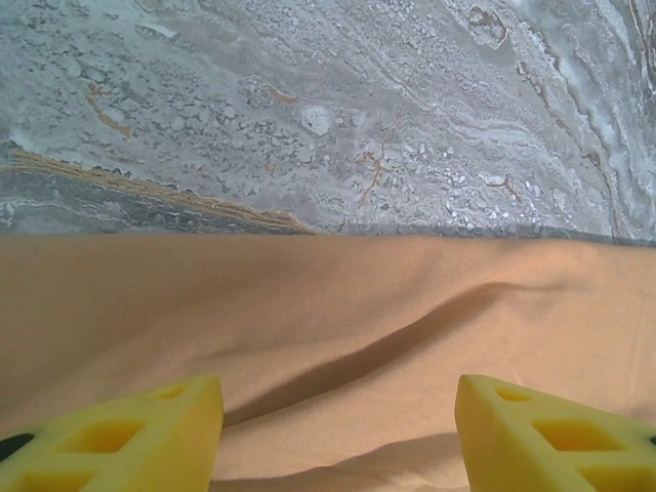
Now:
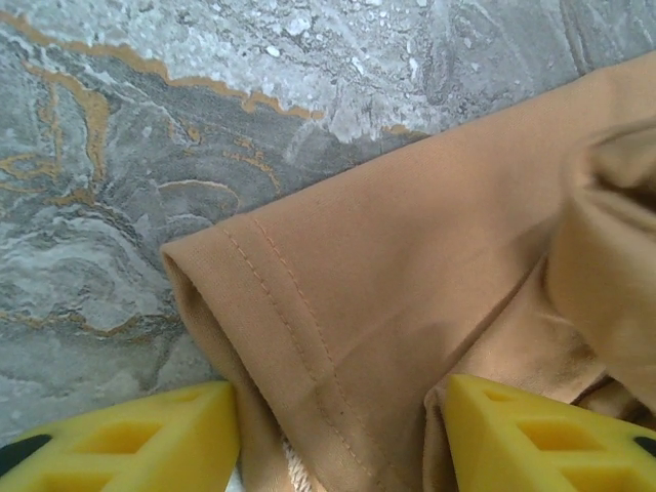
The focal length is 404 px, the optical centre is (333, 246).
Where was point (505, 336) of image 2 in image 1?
hidden
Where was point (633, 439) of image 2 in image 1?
on the gripper
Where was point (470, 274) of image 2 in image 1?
hidden
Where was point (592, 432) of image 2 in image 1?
on the gripper
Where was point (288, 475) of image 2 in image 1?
out of view
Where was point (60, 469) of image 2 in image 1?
on the gripper
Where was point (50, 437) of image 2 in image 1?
on the gripper
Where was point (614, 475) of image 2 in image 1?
on the gripper
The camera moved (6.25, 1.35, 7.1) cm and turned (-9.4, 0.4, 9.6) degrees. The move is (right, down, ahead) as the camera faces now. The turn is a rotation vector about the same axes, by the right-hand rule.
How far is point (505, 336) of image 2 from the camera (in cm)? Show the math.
In image 1: hidden, so can't triangulate
Estimated depth ≈ 10.8 cm
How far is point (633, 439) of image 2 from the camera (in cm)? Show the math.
In image 1: it moves with the camera, so can't triangulate
Estimated depth ≈ 6.3 cm
